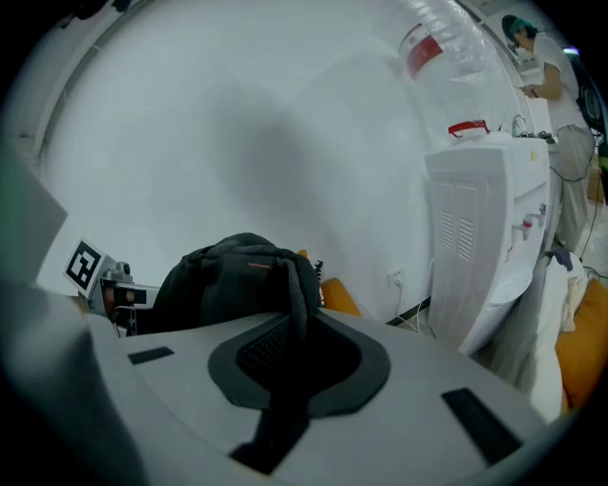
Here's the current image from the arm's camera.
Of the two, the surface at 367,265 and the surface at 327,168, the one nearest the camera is the surface at 327,168.
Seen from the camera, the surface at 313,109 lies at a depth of 0.322 m.
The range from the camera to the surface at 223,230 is 0.412 m.
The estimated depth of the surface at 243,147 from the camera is 0.341 m.
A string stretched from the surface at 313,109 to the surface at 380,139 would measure 0.223 m.
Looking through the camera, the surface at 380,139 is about 0.361 m away.
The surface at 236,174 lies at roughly 0.363 m from the camera.
